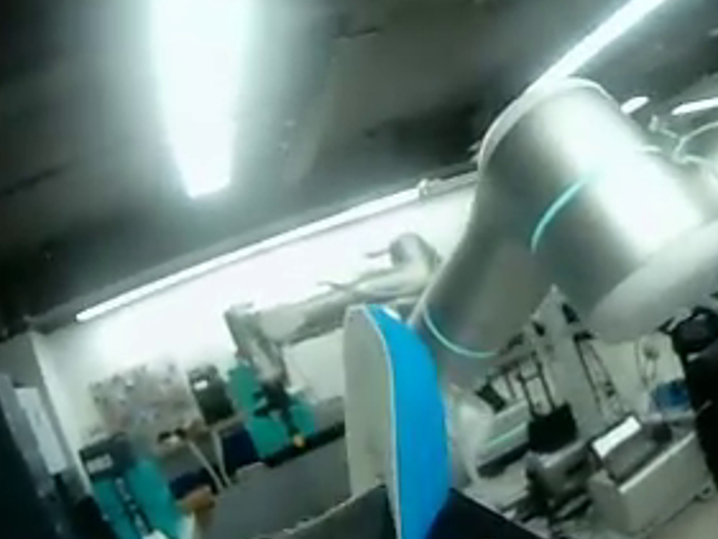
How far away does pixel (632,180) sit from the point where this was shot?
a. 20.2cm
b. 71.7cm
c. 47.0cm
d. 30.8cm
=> d
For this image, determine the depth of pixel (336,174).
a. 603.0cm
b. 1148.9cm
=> a
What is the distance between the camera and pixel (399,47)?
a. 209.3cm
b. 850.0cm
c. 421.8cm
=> c
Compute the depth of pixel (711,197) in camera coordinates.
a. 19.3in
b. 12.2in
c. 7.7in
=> b
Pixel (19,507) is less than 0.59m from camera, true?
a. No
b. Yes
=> a
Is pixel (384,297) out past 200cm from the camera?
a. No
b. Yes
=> a
